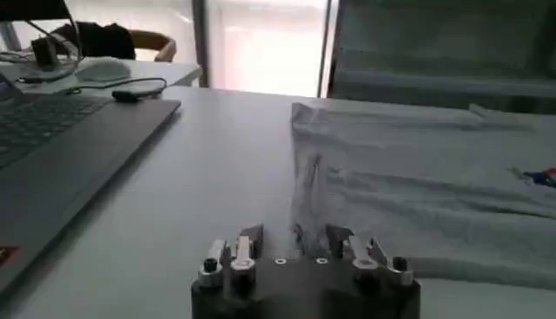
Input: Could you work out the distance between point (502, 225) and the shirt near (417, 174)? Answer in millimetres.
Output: 95 mm
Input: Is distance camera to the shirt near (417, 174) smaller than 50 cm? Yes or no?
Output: yes
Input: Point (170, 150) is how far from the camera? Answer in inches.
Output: 13.5 in
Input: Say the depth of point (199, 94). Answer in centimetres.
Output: 53.4 cm
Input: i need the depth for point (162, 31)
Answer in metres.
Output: 1.649 m
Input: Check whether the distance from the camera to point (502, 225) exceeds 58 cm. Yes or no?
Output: no
